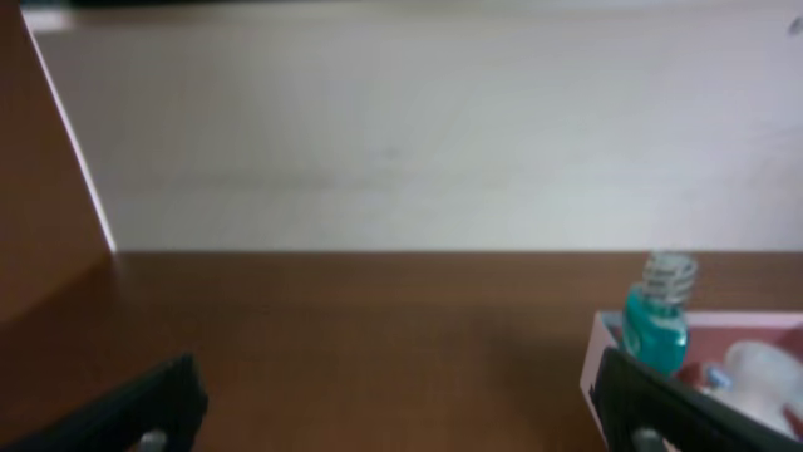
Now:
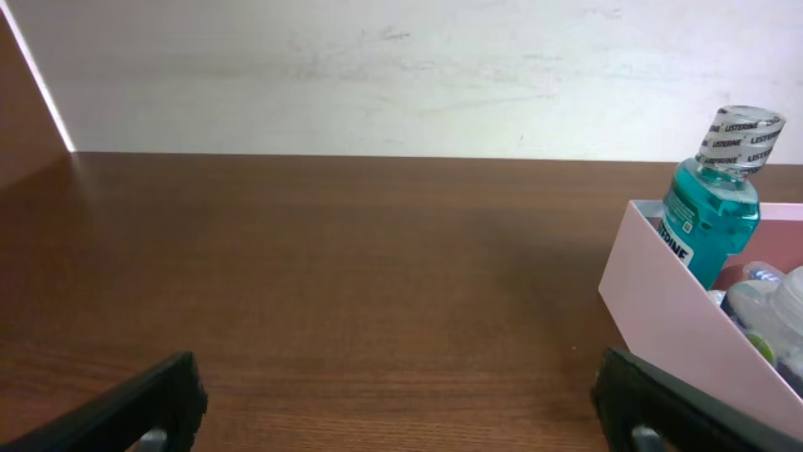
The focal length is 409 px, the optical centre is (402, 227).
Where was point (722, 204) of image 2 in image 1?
[658, 330]
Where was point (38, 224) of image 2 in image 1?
[88, 326]
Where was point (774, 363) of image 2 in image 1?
out of view
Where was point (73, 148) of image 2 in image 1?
[115, 248]
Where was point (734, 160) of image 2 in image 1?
[664, 296]
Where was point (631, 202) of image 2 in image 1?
[598, 314]
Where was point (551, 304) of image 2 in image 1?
[537, 400]
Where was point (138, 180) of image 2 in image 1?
[172, 279]
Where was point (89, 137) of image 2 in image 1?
[130, 237]
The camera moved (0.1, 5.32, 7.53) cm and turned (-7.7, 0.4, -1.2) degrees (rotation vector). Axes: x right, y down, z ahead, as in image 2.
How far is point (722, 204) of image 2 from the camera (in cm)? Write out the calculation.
In image 1: (658, 330)
Lens distortion: small
Without the rotation = (658, 330) rotated by (7.7, -0.4, 1.2) degrees = (646, 278)
Shift in x = 646 − 722 = -76 px
Pixels from centre = 646 − 402 = 244 px
Depth = (focal length × move right − pixels from centre × move ahead) ÷ shift = (409 × 0.1 − 244 × 7.53) ÷ (-76) = (40.9 − 1837.32) ÷ (-76) = -1796.42 ÷ (-76) = 23.6 cm
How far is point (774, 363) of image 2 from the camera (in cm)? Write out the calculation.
In image 1: out of view, so can't triangulate
Depth ≈ 19.1 cm
